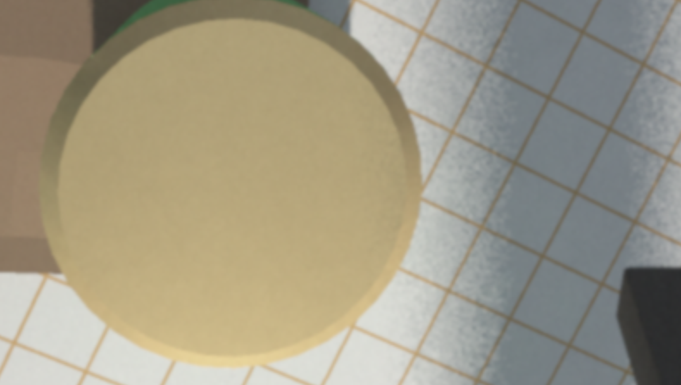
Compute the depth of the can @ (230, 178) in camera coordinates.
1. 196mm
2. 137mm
1

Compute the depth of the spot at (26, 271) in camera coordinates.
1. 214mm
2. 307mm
2

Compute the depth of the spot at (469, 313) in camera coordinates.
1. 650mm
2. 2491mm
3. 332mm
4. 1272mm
3

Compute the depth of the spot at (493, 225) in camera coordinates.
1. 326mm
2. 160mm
1

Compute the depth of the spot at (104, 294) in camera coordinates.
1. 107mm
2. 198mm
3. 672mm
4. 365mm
2

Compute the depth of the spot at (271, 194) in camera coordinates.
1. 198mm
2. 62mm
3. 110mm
1

